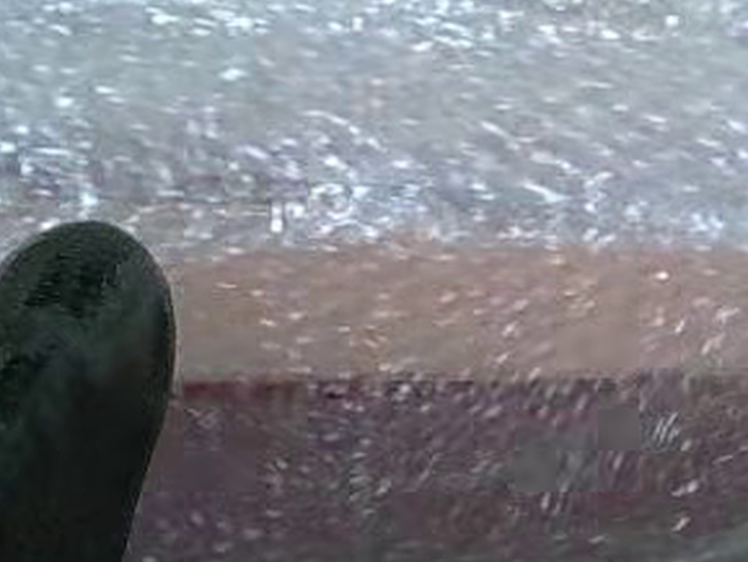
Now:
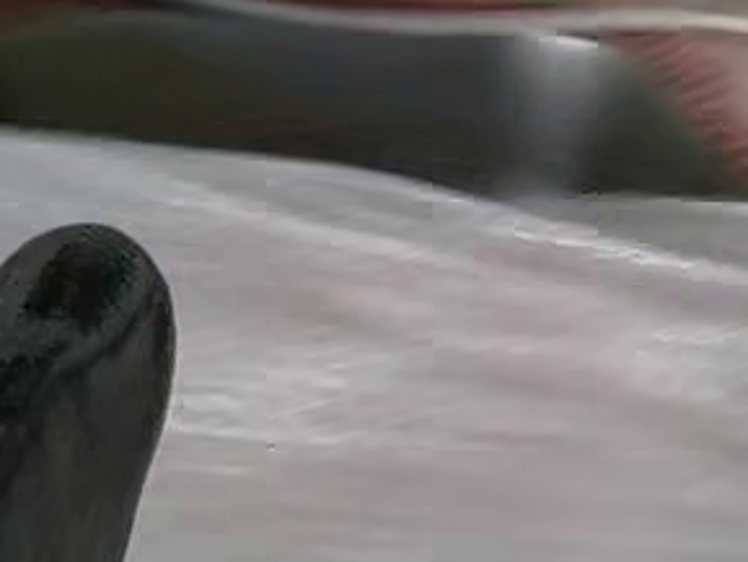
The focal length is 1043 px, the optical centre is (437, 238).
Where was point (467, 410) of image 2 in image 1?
[611, 27]
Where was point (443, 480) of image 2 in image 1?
[602, 72]
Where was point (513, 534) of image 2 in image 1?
[665, 109]
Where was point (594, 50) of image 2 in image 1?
out of view
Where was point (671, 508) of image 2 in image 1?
out of view
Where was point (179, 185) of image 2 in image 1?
out of view
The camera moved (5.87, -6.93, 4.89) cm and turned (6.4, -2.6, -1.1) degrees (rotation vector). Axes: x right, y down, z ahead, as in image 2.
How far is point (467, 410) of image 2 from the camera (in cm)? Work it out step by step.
In image 1: (611, 27)
Lens distortion: small
Corrected for the turn = (611, 27) rotated by (-6.4, 2.6, 1.1) degrees = (660, 149)
Parallax in y = 149 - 410 = -261 px
Pixels from centre = 149 - 238 = -89 px
Depth = (focal length * move down - pixels from centre * move ahead) / parallax = (1043 * (-6.93) - (-89) * 4.89) / (-261) = (-7227.99 - (-435.21)) / (-261) = -6792.78 / (-261) = 26.0 cm
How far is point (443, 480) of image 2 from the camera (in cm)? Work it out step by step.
In image 1: (602, 72)
Lens distortion: small
Corrected for the turn = (602, 72) rotated by (-6.4, 2.6, 1.1) degrees = (651, 193)
Parallax in y = 193 - 480 = -287 px
Pixels from centre = 193 - 238 = -45 px
Depth = (focal length * move down - pixels from centre * move ahead) / parallax = (1043 * (-6.93) - (-45) * 4.89) / (-287) = (-7227.99 - (-220.05)) / (-287) = -7007.94 / (-287) = 24.4 cm
